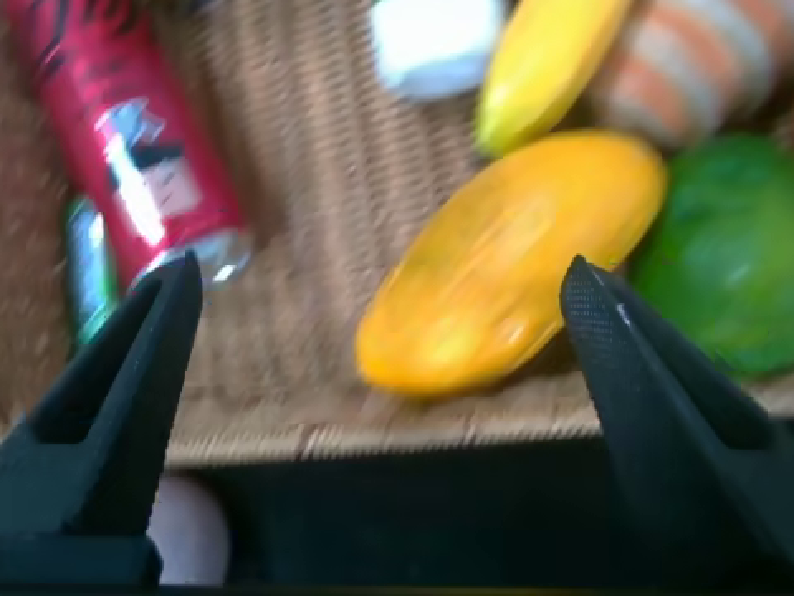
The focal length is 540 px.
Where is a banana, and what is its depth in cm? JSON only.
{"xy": [541, 67], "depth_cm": 17.4}
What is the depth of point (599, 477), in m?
0.22
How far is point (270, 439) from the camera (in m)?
0.18
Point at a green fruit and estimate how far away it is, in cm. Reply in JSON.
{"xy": [758, 249], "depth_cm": 15.4}
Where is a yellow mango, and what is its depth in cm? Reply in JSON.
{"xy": [510, 257], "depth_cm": 16.3}
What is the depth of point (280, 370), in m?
0.25
